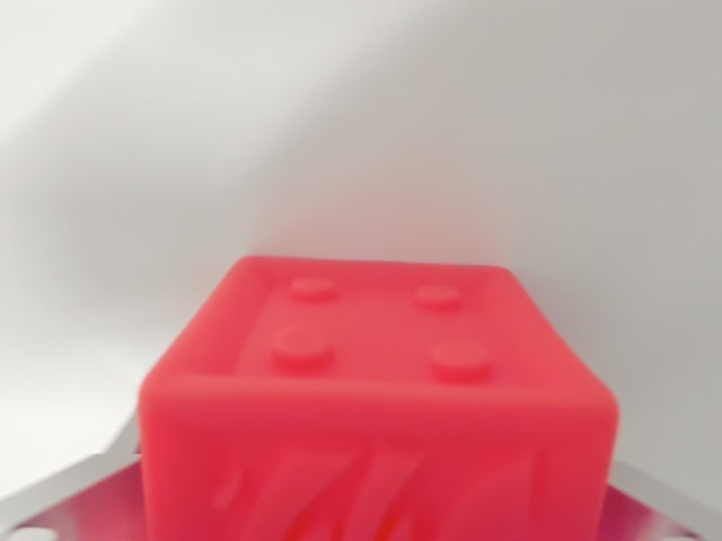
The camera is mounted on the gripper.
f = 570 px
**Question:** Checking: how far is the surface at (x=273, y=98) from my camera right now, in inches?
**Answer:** 3.9

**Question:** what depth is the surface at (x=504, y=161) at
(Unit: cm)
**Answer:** 10.3

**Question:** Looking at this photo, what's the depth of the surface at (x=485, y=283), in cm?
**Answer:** 10.4

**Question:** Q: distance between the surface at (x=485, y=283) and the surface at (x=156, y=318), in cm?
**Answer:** 6.4

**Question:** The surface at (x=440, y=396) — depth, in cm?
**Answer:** 6.8

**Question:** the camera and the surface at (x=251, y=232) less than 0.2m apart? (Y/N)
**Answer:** Y.

